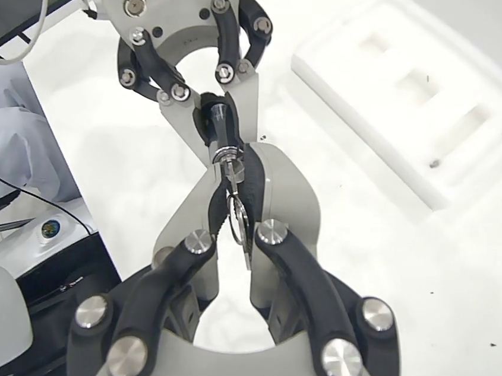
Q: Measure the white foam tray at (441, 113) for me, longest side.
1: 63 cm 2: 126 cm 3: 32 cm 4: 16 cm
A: 3
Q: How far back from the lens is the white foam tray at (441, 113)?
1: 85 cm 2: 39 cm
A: 2
